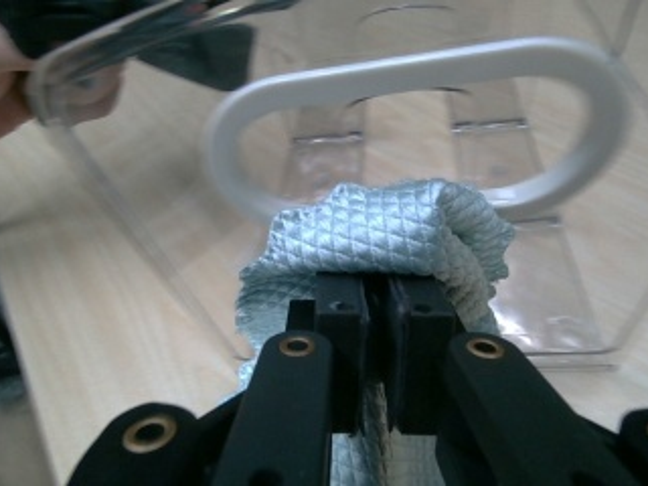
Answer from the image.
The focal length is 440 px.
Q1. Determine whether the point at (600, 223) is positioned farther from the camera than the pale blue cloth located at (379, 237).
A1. yep

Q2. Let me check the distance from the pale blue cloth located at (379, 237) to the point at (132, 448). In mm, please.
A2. Straight line: 55 mm.

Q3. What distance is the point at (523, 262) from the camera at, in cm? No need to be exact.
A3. 20 cm.

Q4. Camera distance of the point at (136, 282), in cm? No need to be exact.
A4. It's roughly 24 cm from the lens.

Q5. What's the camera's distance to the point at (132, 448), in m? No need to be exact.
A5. It's 0.05 m away.

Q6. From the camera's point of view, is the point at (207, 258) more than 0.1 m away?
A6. yep

